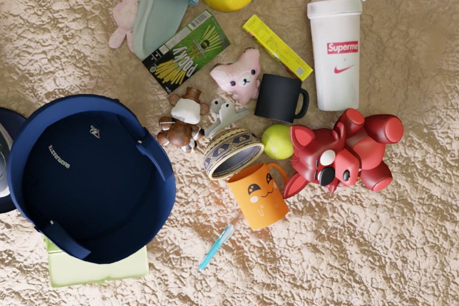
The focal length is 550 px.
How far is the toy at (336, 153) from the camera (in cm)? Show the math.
Opposite edges: (290, 133), (403, 133)
Actual span ≈ 19.9 cm
Apparent span = 403 − 290 = 113 px
Distance = focal length × actual span ÷ apparent span = 550 × 19.9 ÷ 113 = 96.9 cm
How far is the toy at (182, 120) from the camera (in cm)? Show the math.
Opposite edges: (192, 87), (176, 147)
Actual span ≈ 11.3 cm
Apparent span = √((192 − 176)² + (147 − 87)²) = 62 px
Distance = focal length × actual span ÷ apparent span = 550 × 11.3 ÷ 62 = 100.2 cm
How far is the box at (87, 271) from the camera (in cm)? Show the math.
Opposite edges: (48, 262), (147, 251)
Actual span ≈ 18.3 cm
Apparent span = √((147 − 48)² + (262 − 251)²) = 100 px
Distance = focal length × actual span ÷ apparent span = 550 × 18.3 ÷ 100 = 100.7 cm
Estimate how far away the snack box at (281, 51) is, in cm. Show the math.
Opposite edges: (247, 20), (307, 77)
Actual span ≈ 15.1 cm
Apparent span = √((307 − 247)² + (77 − 20)²) = 83 px
Distance = focal length × actual span ÷ apparent span = 550 × 15.1 ÷ 83 = 100.1 cm
